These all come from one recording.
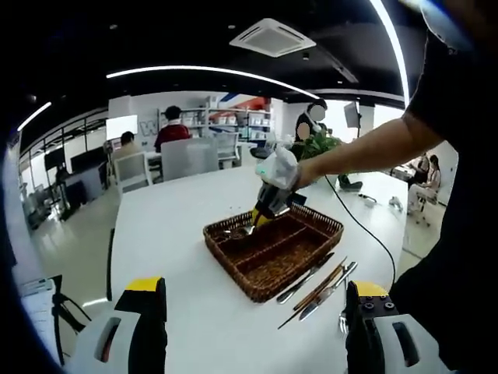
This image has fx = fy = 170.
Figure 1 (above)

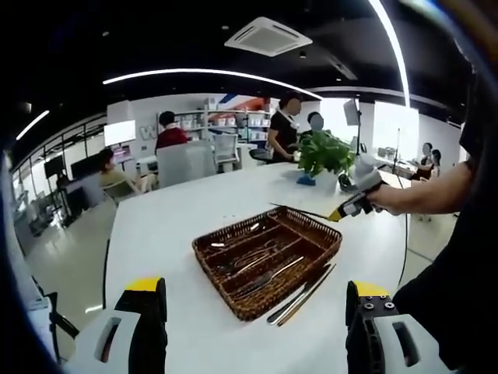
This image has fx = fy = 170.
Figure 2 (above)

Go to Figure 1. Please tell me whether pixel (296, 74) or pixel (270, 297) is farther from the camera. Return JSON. {"result": "pixel (296, 74)"}
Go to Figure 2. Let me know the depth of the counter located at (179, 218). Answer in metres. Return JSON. {"result_m": 0.60}
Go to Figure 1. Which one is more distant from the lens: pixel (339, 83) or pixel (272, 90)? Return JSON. {"result": "pixel (272, 90)"}
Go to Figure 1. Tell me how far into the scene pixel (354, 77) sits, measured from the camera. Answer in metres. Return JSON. {"result_m": 2.57}
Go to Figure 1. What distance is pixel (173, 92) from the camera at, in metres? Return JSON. {"result_m": 3.96}
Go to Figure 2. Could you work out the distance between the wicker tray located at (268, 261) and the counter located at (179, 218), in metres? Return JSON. {"result_m": 0.42}
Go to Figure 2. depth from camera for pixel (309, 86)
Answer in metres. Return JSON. {"result_m": 4.27}
